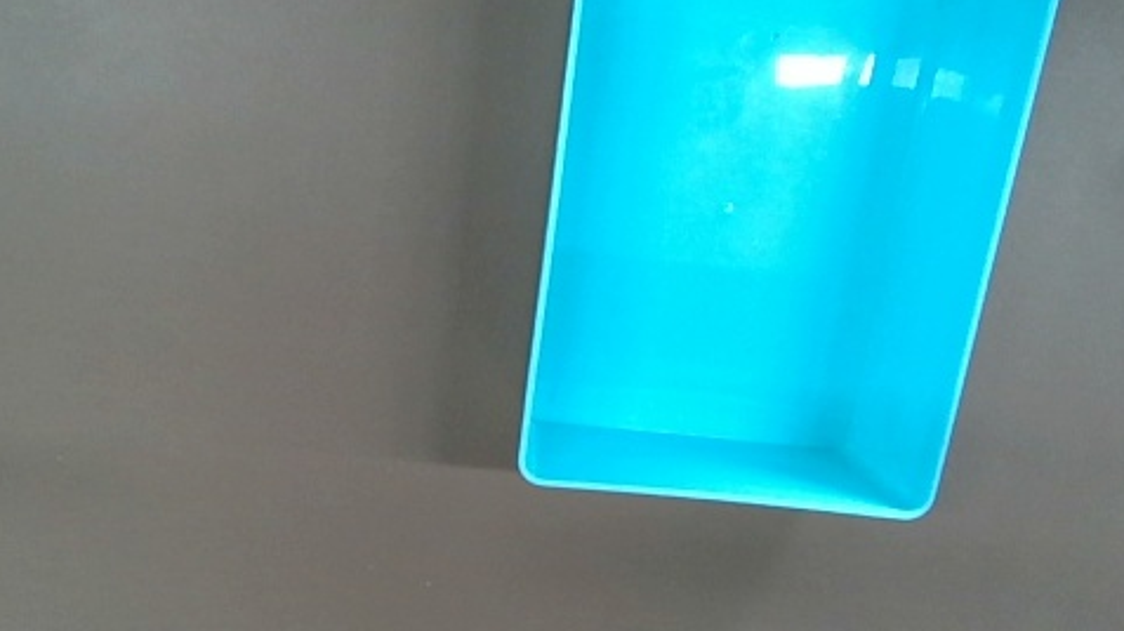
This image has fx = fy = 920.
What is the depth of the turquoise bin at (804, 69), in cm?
51.1
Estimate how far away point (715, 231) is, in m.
0.581
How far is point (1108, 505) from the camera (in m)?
0.627
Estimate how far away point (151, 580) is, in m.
0.644
